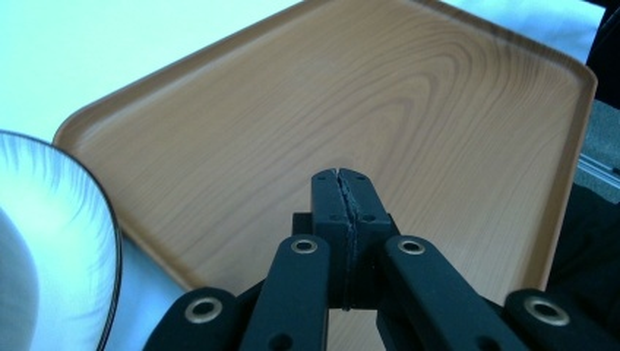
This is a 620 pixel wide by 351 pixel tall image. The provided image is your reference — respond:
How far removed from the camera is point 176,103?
219 millimetres

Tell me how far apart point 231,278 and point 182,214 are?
46 millimetres

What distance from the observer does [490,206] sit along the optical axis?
0.641 ft

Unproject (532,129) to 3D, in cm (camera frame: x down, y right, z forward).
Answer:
(-3.6, 17.7, 24.7)

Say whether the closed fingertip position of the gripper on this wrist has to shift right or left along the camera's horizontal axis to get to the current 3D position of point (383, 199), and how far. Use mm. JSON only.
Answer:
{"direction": "right", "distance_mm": 34}

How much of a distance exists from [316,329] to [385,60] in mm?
271

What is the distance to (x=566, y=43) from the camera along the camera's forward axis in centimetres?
35.3

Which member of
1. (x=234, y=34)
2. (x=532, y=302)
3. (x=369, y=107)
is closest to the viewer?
(x=532, y=302)

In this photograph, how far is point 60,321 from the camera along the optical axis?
130 millimetres

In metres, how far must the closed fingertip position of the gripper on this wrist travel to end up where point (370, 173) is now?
0.09

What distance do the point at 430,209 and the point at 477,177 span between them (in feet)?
0.16

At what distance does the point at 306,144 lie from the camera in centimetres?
20.9

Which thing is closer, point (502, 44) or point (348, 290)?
point (348, 290)

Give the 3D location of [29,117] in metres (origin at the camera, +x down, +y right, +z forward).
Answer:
(-0.036, -0.178, 0.200)

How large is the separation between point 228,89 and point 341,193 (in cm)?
16.5

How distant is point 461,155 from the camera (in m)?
0.22

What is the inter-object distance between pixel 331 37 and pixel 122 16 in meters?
0.19

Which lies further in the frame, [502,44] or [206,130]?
[502,44]

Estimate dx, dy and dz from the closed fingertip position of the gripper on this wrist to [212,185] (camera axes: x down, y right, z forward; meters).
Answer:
(-0.001, -0.066, 0.069)

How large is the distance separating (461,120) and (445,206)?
8.6cm

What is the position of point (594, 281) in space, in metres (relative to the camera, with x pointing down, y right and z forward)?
(0.086, 0.231, 0.255)

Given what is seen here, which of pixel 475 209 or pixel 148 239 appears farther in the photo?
pixel 475 209

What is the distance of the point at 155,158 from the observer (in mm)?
189

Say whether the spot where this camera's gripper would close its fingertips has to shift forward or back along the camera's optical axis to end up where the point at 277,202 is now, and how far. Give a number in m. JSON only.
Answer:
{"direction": "forward", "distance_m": 0.067}

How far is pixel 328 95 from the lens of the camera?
0.24 m

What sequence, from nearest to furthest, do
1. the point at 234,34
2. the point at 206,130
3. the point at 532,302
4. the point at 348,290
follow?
the point at 532,302 → the point at 348,290 → the point at 206,130 → the point at 234,34

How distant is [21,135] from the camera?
0.15 meters
